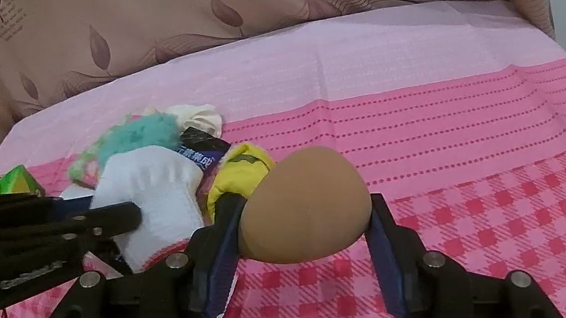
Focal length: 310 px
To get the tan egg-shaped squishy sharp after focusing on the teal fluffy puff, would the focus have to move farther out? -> no
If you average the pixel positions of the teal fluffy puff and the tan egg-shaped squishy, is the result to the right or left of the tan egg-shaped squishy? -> left
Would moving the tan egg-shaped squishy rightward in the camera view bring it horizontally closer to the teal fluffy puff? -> no
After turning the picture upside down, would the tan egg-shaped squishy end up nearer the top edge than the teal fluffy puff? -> yes
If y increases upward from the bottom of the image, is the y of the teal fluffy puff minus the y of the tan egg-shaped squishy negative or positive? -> positive
